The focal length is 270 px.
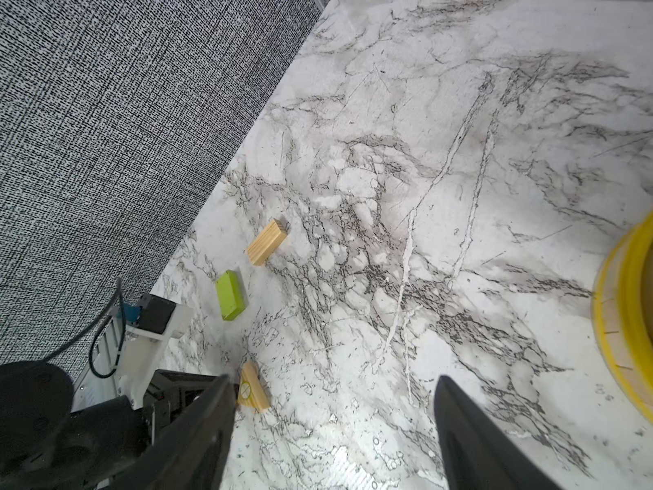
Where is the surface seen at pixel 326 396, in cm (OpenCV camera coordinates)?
(0.1, 14.5, 28.5)

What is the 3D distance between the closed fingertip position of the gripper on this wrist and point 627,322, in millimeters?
159

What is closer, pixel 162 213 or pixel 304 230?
pixel 304 230

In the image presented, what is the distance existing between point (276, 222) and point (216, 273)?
0.457 feet

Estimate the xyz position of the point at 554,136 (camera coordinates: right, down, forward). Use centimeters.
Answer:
(19.8, -8.8, 22.7)

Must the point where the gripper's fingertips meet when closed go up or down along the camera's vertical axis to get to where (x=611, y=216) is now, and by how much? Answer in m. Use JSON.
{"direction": "up", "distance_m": 0.067}

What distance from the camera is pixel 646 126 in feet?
0.644

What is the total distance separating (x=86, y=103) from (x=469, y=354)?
570mm

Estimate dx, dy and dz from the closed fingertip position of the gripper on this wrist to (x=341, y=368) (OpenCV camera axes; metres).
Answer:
(0.014, 0.071, 0.188)

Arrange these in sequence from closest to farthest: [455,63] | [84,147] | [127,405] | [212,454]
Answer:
1. [212,454]
2. [127,405]
3. [455,63]
4. [84,147]

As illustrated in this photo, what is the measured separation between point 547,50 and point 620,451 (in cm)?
30.4

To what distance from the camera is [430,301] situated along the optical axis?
0.252 metres

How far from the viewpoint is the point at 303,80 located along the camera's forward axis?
44.3cm

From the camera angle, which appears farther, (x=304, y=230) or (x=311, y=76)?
(x=311, y=76)

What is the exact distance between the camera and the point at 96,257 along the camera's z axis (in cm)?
51.1

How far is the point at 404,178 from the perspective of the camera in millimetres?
297

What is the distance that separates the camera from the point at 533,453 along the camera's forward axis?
7.48 inches

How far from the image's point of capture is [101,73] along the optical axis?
1.299 ft

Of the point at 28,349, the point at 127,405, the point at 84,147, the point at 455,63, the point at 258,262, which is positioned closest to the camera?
the point at 127,405

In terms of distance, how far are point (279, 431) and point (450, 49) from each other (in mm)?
445

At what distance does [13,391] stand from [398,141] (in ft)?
1.194

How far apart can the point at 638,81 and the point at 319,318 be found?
0.341 meters

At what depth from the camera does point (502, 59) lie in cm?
26.9

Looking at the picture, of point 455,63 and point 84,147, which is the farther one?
point 84,147

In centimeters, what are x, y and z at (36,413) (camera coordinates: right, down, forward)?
(-17.7, 9.7, 17.7)

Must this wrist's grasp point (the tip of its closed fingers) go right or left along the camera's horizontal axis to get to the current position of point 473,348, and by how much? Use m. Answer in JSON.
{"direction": "right", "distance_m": 0.119}

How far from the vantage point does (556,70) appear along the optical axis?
0.239m
